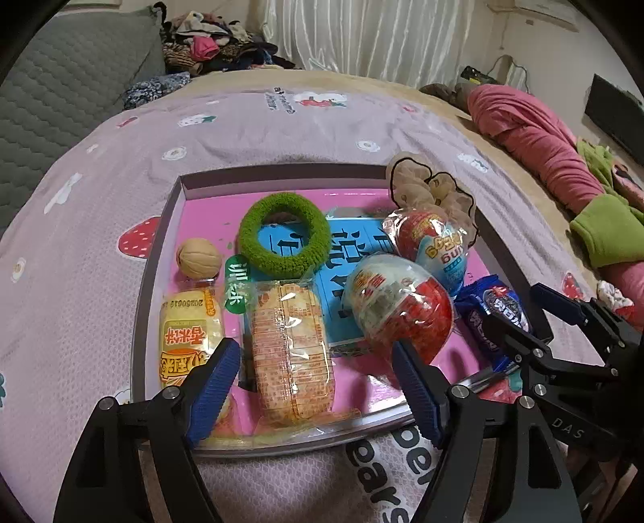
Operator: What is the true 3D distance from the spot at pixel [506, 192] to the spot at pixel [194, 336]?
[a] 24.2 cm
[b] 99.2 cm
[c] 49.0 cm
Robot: c
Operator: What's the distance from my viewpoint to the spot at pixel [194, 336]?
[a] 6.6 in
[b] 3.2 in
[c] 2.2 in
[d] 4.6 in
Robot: d
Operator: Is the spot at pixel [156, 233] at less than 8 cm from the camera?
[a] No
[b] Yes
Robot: a
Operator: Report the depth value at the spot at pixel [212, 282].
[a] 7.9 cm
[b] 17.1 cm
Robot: b
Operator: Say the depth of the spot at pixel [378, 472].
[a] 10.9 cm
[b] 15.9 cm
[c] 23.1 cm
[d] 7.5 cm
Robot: a
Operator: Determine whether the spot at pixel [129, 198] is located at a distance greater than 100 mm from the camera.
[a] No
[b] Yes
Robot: b
